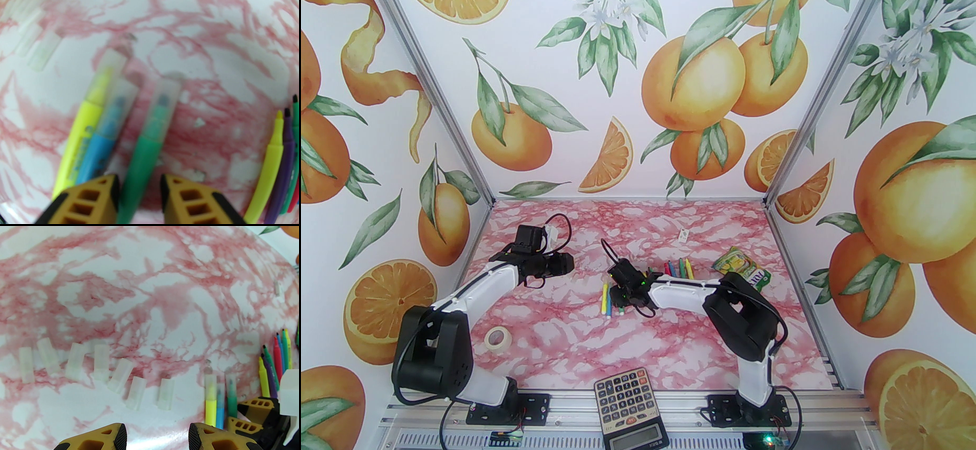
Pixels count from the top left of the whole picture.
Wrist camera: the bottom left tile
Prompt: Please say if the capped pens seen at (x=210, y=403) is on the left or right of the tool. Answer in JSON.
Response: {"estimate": "right"}

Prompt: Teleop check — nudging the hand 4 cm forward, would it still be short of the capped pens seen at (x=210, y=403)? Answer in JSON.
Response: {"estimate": true}

